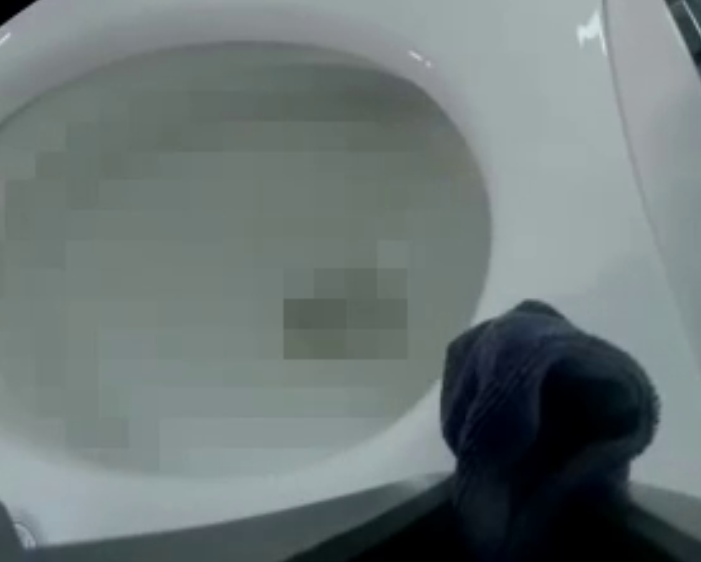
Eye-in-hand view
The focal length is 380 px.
Does the toilet seat at pixel (532, 8) lie beyond 0.084 m of the camera? Return a boolean. True
Can you see whether the point at (598, 51) or the point at (499, 479) is farther from the camera? point at (598, 51)
Is the point at (699, 77) out past 0.19 m from the camera? Return a boolean. False
